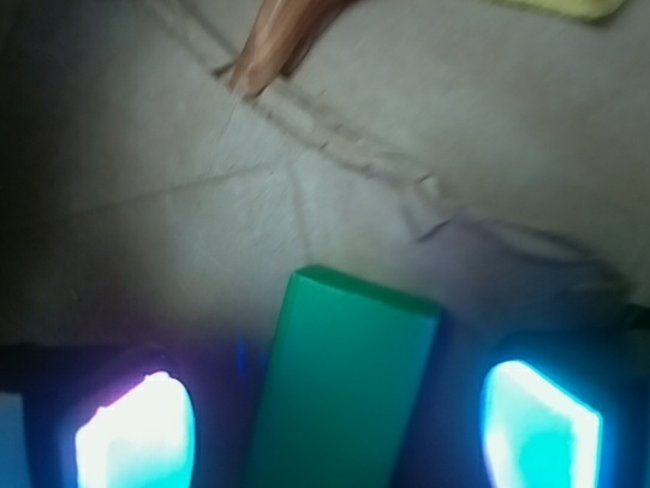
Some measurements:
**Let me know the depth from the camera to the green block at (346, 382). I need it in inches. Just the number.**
3.4

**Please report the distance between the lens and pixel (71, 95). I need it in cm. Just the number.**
10.0

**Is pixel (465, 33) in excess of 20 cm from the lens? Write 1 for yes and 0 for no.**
0

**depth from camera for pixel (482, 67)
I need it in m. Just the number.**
0.090

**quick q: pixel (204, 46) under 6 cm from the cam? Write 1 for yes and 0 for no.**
0

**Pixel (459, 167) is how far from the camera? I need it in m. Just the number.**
0.092

